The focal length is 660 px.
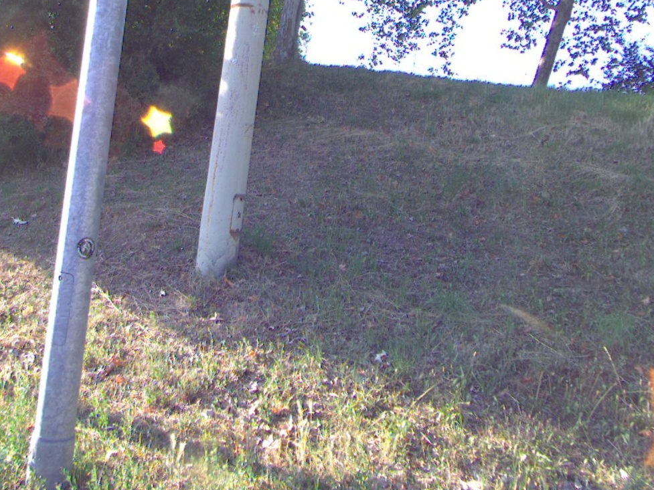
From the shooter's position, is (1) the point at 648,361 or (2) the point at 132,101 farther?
(2) the point at 132,101

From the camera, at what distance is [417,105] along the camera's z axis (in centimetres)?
1117

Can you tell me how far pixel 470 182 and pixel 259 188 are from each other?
8.13 ft

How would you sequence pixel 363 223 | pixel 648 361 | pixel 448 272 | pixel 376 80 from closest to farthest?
pixel 648 361
pixel 448 272
pixel 363 223
pixel 376 80

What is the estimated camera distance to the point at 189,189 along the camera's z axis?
24.9 feet

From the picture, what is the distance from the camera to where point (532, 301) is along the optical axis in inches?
217

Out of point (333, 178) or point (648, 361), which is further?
point (333, 178)

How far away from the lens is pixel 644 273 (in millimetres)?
6069

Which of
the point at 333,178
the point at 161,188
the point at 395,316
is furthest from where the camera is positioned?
the point at 333,178

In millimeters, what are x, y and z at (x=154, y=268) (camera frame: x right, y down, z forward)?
(-1539, 201, 5766)

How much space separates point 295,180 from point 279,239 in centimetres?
199

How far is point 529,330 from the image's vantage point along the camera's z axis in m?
4.98

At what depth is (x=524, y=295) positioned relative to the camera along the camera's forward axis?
5572 millimetres

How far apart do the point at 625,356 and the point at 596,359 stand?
18 cm

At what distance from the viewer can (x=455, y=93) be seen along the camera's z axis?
11.9 meters

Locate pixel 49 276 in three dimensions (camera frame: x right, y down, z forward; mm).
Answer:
(-2488, 276, 5716)

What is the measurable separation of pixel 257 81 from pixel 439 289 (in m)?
2.28

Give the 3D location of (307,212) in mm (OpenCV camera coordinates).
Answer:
(-220, -338, 7144)

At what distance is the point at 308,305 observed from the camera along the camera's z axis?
17.2 ft

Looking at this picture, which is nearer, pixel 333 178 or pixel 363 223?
pixel 363 223

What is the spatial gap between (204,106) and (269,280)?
5.33 metres

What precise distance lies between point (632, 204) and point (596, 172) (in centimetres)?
93

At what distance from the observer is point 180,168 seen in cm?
875
